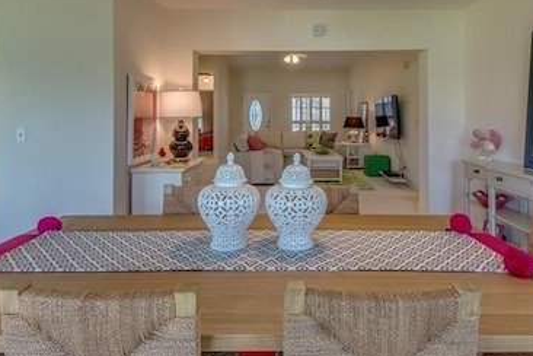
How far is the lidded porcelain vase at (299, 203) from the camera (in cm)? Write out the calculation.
Edge pixels: (284, 168), (311, 249)
Physical size ~ 30.2 cm
Size in the image = sqrt((311 - 284)**2 + (249 - 168)**2) = 85 px
Focal length ~ 450 px
Distance from the camera = focal length * physical size / size in the image = 450 * 30.2 / 85 = 159.9 cm
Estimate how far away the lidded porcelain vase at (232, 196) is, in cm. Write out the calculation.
Edge pixels: (241, 167), (211, 249)
Physical size ~ 31.0 cm
Size in the image = sqrt((241 - 211)**2 + (249 - 167)**2) = 87 px
Distance from the camera = focal length * physical size / size in the image = 450 * 31.0 / 87 = 160.3 cm
